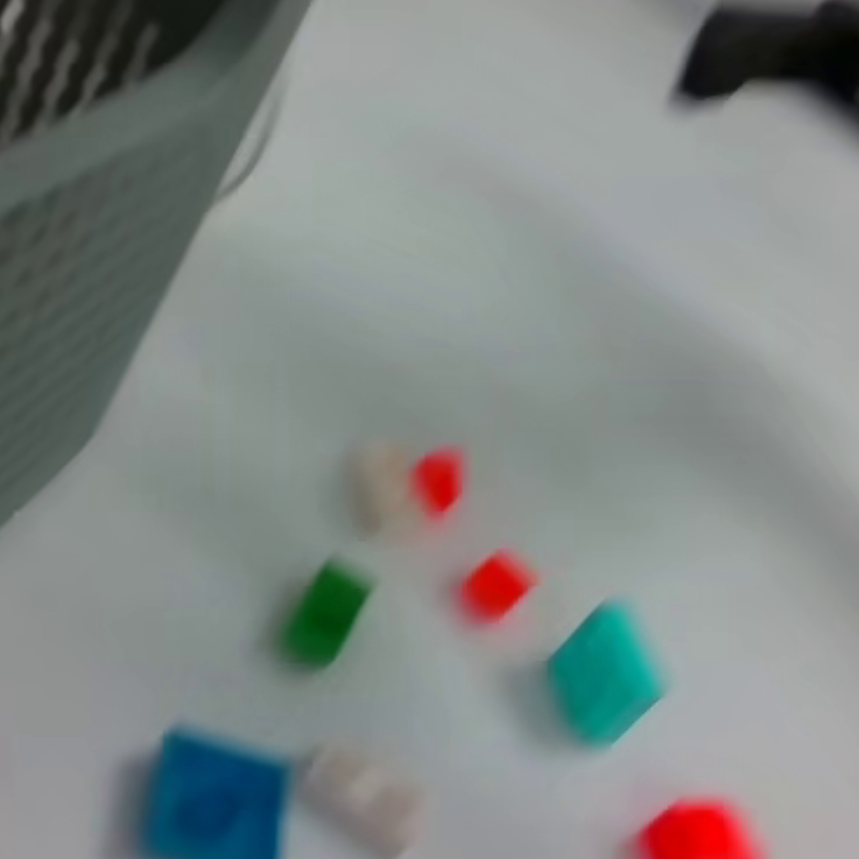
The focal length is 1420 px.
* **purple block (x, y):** not in this picture
* **teal block (x, y):** <603, 671>
